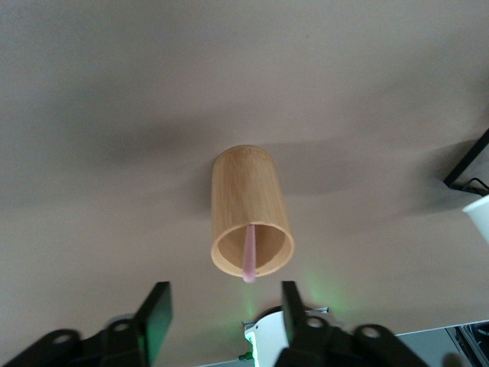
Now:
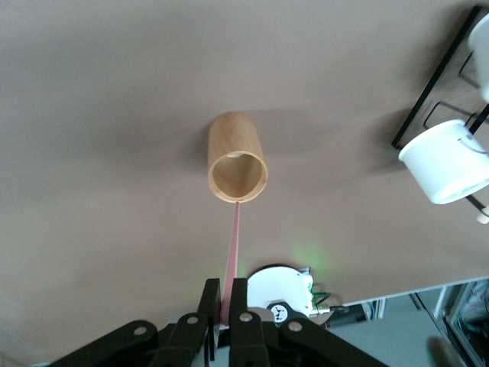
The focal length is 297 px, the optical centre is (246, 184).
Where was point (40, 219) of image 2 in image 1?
[8, 265]
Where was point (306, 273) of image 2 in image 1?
[324, 312]
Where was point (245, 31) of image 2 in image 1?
[265, 43]
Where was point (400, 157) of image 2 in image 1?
[466, 211]
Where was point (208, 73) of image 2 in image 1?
[212, 99]
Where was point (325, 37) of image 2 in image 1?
[375, 50]
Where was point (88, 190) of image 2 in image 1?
[63, 235]
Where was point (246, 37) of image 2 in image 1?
[265, 51]
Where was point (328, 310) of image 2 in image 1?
hidden
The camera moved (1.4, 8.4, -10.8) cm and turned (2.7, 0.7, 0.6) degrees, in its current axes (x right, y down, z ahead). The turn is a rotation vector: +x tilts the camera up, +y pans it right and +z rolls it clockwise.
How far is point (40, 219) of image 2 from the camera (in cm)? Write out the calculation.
In image 1: (8, 265)
Lens distortion: small
Without the rotation = (8, 265) rotated by (-2.7, -0.7, -0.6) degrees = (-1, 284)
Parallax in y = 284 - 219 = 65 px
Pixels from centre = 284 - 184 = 100 px
Depth = (focal length · move down - pixels from centre · move ahead) / parallax = (297 · 8.4 - 100 · (-10.8)) / 65 = (2494.8 - (-1080)) / 65 = 3574.8 / 65 = 55.0 cm
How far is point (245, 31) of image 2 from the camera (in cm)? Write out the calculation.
In image 1: (265, 43)
Lens distortion: small
Without the rotation = (265, 43) rotated by (-2.7, -0.7, -0.6) degrees = (260, 60)
Parallax in y = 60 - 31 = 29 px
Pixels from centre = 60 - 184 = -124 px
Depth = (focal length · move down - pixels from centre · move ahead) / parallax = (297 · 8.4 - (-124) · (-10.8)) / 29 = (2494.8 - 1339.2) / 29 = 1155.6 / 29 = 39.8 cm
